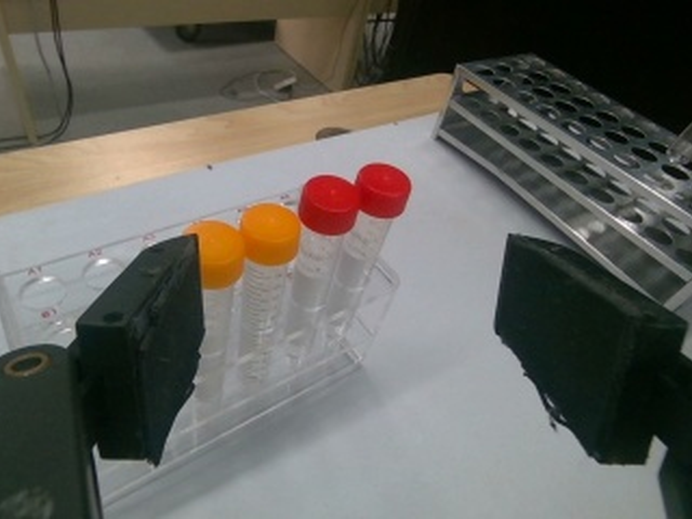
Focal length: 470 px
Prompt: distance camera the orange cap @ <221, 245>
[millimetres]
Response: Roughly 146 mm

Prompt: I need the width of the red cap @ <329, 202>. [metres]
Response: Roughly 0.019 m

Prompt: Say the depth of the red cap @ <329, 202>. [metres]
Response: Roughly 0.160 m

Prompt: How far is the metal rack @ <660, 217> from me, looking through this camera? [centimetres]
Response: Roughly 32.6 cm

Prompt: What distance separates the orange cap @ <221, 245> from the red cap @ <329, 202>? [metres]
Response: Roughly 0.040 m

